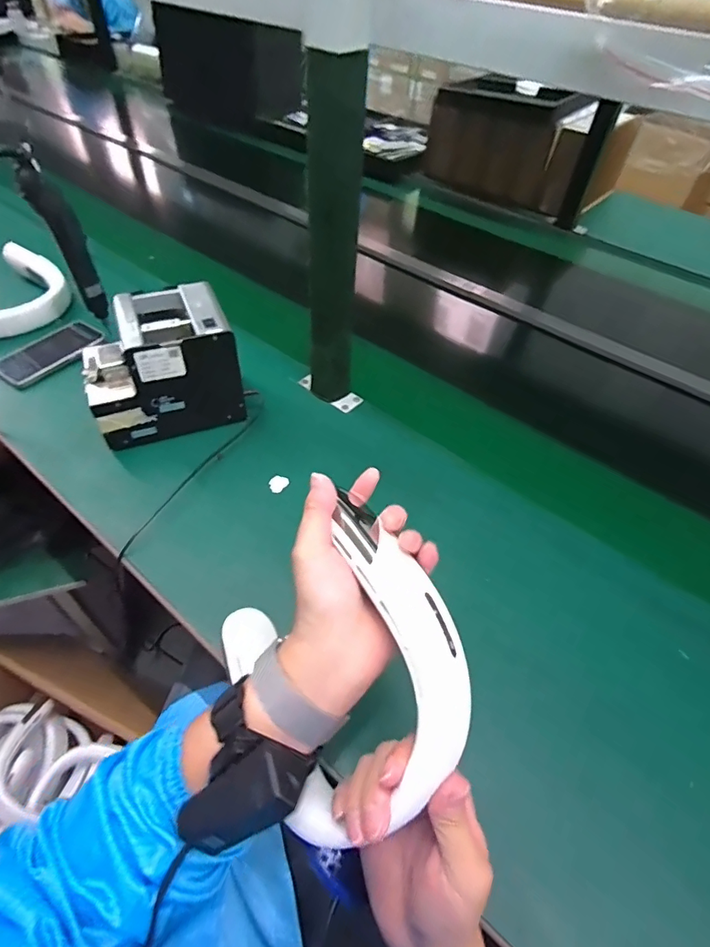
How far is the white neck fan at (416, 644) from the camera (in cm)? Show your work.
Opposite edges: (336, 491), (444, 781)
True size ≈ 22.2 cm
Apparent size = √((444 - 336)² + (781 - 491)²) = 309 px
Focal length ≈ 470 px
Distance = focal length × true size / apparent size = 470 × 22.2 / 309 = 33.8 cm
